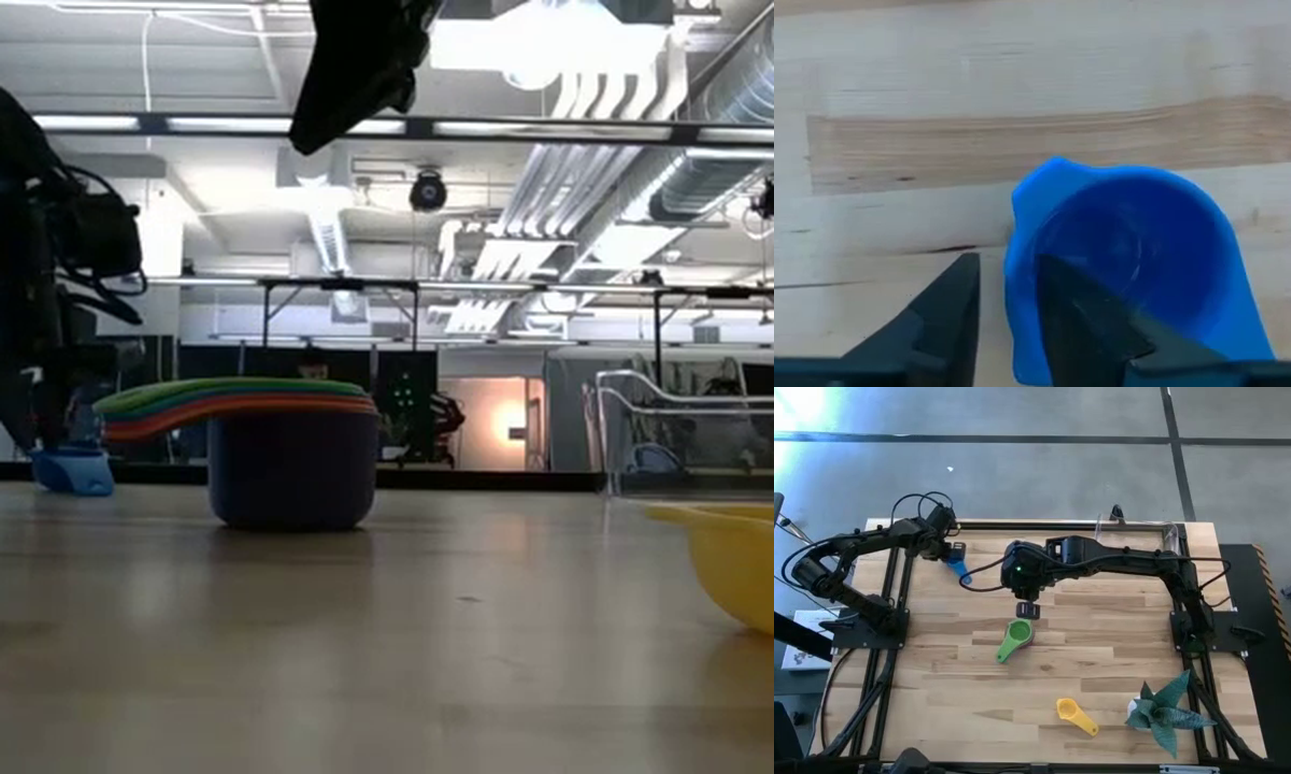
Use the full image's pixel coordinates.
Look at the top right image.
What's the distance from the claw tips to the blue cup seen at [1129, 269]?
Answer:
Roughly 3.9 cm.
